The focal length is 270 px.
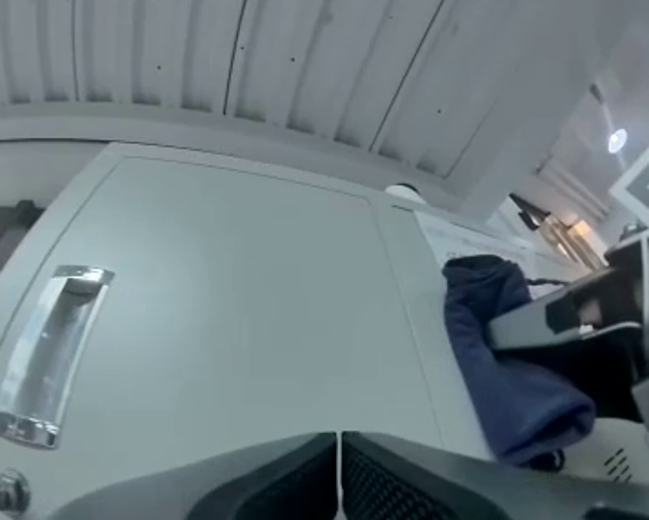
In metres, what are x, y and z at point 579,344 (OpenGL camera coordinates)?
(0.160, -0.049, -0.128)

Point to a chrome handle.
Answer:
[48, 355]

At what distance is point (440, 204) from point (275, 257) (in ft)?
4.670

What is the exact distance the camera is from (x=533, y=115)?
98.1 cm

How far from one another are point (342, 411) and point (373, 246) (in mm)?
153

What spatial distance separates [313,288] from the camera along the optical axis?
19.4 cm

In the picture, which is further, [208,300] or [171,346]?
[208,300]

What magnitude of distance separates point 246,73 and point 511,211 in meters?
2.137

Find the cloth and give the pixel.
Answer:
(506,362)

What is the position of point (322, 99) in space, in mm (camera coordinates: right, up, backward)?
(-12, 742, -1193)

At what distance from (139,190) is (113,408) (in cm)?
18.0

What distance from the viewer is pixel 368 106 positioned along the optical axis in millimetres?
1222

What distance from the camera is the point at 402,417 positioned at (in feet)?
0.469

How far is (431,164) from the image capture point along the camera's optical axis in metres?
1.458

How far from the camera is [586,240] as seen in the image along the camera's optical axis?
155.38 inches

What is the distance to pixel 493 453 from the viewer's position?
5.30 inches

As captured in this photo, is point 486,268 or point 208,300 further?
point 486,268

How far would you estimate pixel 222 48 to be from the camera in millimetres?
983

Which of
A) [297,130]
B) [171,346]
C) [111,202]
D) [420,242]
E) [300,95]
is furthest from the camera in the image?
[297,130]
